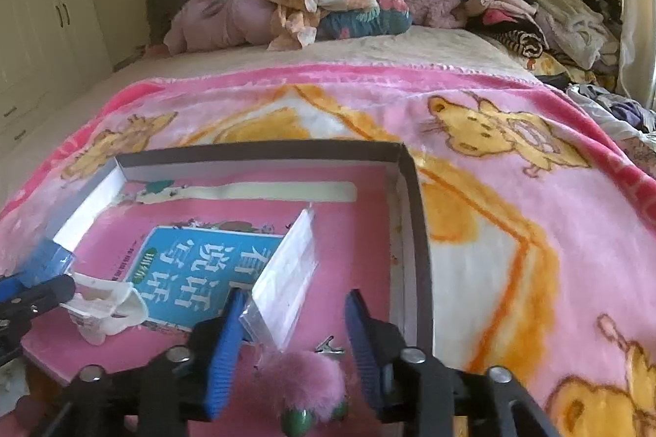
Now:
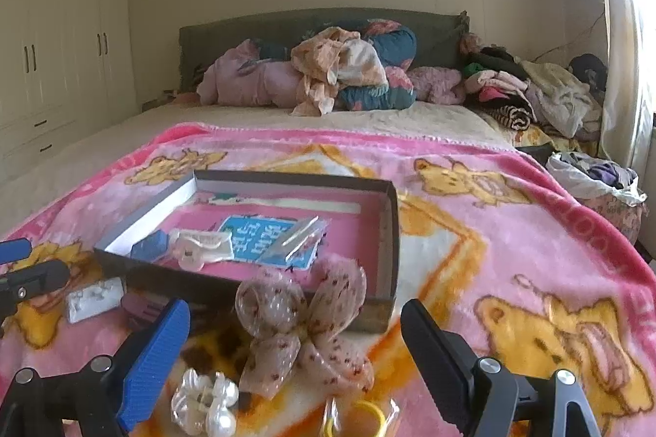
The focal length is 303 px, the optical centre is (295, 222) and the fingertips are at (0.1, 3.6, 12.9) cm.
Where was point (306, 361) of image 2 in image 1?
out of view
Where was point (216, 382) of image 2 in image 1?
out of view
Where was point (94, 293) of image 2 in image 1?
out of view
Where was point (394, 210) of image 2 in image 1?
[414, 194]
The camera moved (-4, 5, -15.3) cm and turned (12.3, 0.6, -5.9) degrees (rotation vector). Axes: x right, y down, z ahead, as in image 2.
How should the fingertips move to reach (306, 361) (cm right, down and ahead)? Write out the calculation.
In image 1: out of view, so can't triangulate
Depth ≈ 18.2 cm
Right of the camera ≈ 0.7 cm
Down from the camera ≈ 9.1 cm
From the fingertips = (right, down, depth) - fingertips = (0.7, 9.1, 18.2) - (0.1, 3.6, 12.9) = (0.6, 5.5, 5.3) cm
Between the fingers? no
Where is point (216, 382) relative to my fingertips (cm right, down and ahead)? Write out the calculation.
In image 1: out of view, so can't triangulate
Depth ≈ 16.0 cm
Right of the camera ≈ -4.7 cm
Down from the camera ≈ 9.6 cm
From the fingertips = (right, down, depth) - fingertips = (-4.7, 9.6, 16.0) - (0.1, 3.6, 12.9) = (-4.8, 6.0, 3.1) cm
Between the fingers? no
